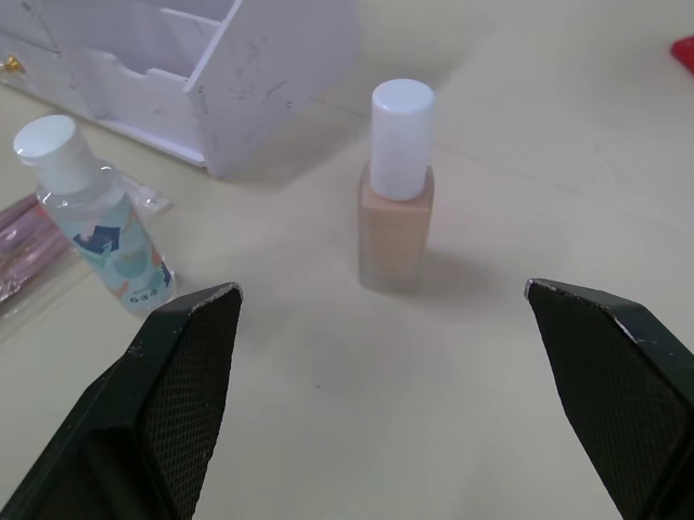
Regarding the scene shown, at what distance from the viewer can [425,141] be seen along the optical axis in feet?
0.549

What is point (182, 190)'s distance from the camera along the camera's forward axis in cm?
28.2

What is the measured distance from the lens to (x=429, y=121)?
16.2 cm

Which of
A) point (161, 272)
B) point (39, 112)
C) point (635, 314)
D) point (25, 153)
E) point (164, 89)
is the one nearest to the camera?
point (635, 314)

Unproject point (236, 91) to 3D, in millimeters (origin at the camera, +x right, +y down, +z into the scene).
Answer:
(-72, -104, 269)

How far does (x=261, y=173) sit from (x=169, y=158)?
0.072 meters

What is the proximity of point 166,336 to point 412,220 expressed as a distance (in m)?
0.137

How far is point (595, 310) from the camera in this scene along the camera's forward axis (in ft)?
0.247

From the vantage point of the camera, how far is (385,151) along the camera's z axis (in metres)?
0.169

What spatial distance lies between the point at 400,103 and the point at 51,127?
0.424ft

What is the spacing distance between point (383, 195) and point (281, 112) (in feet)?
0.551

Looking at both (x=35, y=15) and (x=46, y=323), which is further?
(x=35, y=15)

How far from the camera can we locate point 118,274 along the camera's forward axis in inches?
7.60

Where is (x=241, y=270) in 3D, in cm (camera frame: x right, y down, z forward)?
(-6.0, 0.8, 23.8)

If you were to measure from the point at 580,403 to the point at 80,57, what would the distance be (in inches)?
13.38

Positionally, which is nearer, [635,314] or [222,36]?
[635,314]

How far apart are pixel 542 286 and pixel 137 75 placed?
27.1cm

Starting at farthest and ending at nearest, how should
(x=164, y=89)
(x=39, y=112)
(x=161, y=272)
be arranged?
(x=39, y=112) > (x=164, y=89) > (x=161, y=272)

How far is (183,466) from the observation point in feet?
0.217

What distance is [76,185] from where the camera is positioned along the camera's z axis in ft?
0.522

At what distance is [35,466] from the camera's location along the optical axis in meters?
0.054

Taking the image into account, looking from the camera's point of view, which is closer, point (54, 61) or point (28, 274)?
point (28, 274)

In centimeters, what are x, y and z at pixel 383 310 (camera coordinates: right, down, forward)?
(1.7, 2.8, 22.0)
